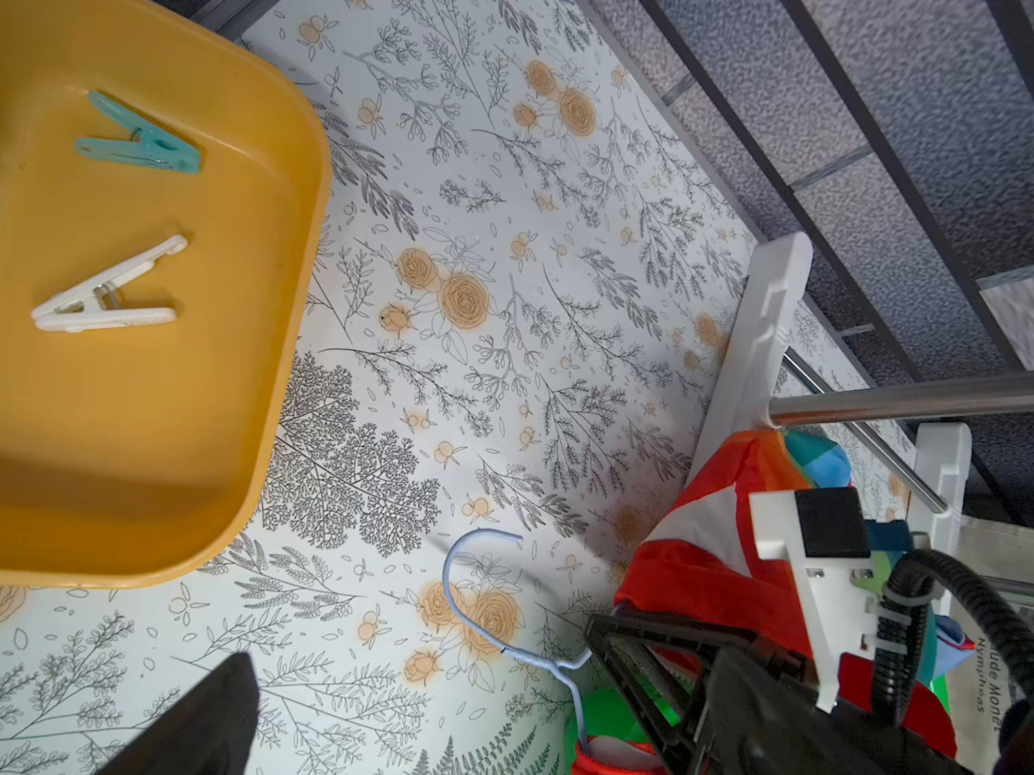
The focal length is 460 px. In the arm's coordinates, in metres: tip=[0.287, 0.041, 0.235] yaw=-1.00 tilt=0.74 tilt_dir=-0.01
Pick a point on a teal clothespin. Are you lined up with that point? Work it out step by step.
Teal clothespin: pixel (153, 149)
Where the gripper would land, going straight down: (322, 539)
Gap right in the image ≈ -0.101 m
Gap up in the image ≈ 0.204 m
Image right, in the arm's axes = (cos(yaw), sin(yaw)) = (cos(-1.00), sin(-1.00)) = (0.540, -0.841)
Image up, in the arm's axes = (-sin(yaw), cos(yaw)) = (0.841, 0.540)
Move = gap right × image right + gap up × image up = -0.101 × (0.540, -0.841) + 0.204 × (0.841, 0.540) = (0.117, 0.195) m
Goal = tip + move = (0.287, 0.041) + (0.117, 0.195) = (0.404, 0.236) m
Length of the move = √(0.117² + 0.195²) = 0.227 m
Lined up (within 0.02 m)? 0.227 ≥ 0.02, so no
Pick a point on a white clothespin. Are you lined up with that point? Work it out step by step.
White clothespin: pixel (76, 310)
Where the gripper would land, going straight down: (322, 539)
Gap right in the image ≈ -0.129 m
Gap up in the image ≈ 0.116 m
Image right, in the arm's axes = (cos(yaw), sin(yaw)) = (cos(-1.00), sin(-1.00)) = (0.540, -0.841)
Image up, in the arm's axes = (-sin(yaw), cos(yaw)) = (0.841, 0.540)
Move = gap right × image right + gap up × image up = -0.129 × (0.540, -0.841) + 0.116 × (0.841, 0.540) = (0.028, 0.171) m
Goal = tip + move = (0.287, 0.041) + (0.028, 0.171) = (0.315, 0.212) m
Length of the move = √(0.028² + 0.171²) = 0.173 m
Lined up (within 0.02 m)? 0.173 ≥ 0.02, so no
